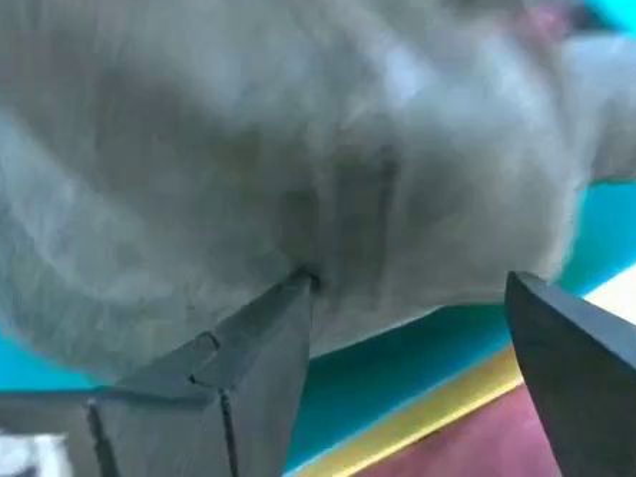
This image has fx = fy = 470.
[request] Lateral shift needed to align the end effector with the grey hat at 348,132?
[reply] Left: 0.6 inches
